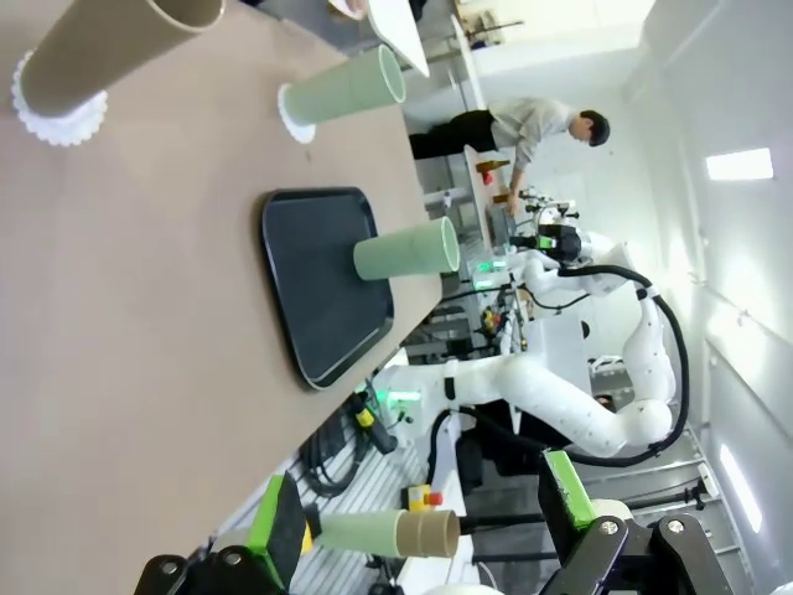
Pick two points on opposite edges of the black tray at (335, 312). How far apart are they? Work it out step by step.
Real size ≈ 26.1 cm
Edges: (307, 190), (349, 366)
Size in the image = √((349 - 307)² + (366 - 190)²) = 181 px
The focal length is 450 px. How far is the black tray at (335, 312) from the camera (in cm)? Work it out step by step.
Depth = focal length × real size / size in the image = 450 × 26.1 / 181 = 64.9 cm
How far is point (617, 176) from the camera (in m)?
4.423
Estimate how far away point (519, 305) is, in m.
3.012
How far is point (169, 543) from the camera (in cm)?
31.1
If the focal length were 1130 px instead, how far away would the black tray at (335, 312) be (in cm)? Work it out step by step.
Depth = focal length × real size / size in the image = 1130 × 26.1 / 181 = 162.9 cm
